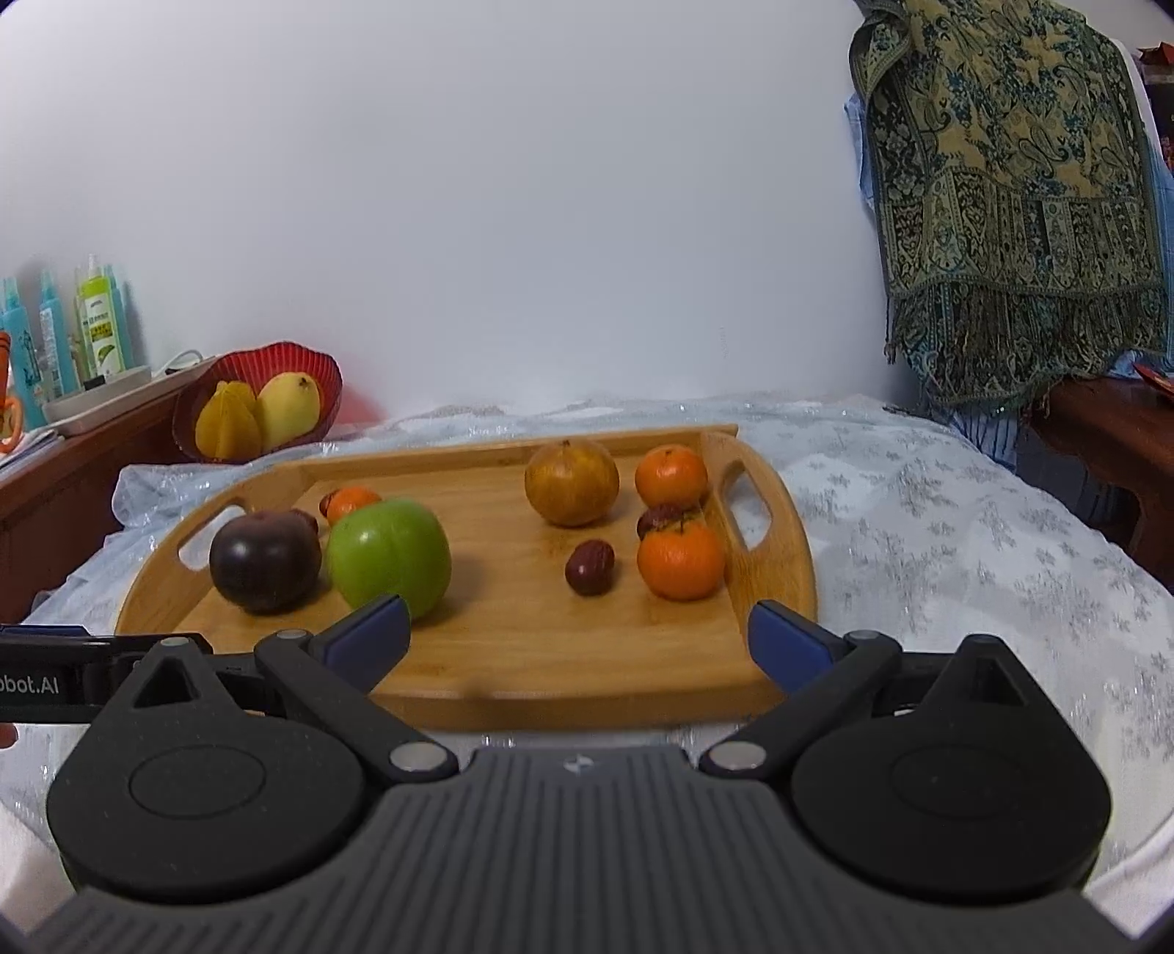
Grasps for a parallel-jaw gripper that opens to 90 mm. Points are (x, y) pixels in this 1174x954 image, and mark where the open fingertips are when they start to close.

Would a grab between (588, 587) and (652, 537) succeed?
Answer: No

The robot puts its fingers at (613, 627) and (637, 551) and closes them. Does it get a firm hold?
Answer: No

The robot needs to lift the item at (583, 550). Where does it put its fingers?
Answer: [[554, 611], [630, 557]]

